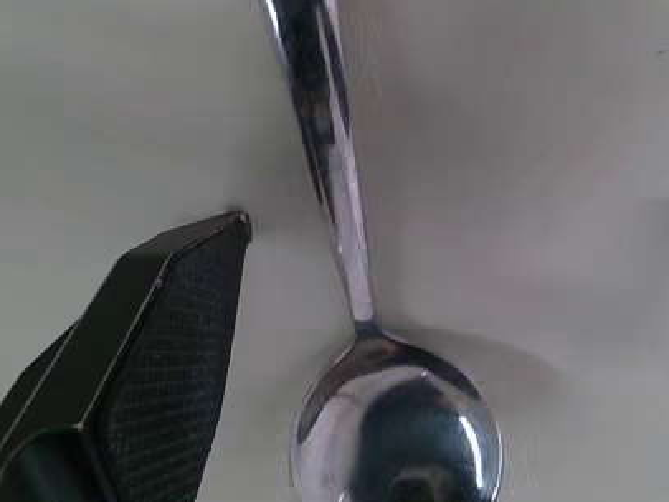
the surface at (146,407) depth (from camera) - 6.8 centimetres
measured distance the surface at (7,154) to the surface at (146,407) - 4.7 centimetres
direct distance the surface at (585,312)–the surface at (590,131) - 3.8 centimetres
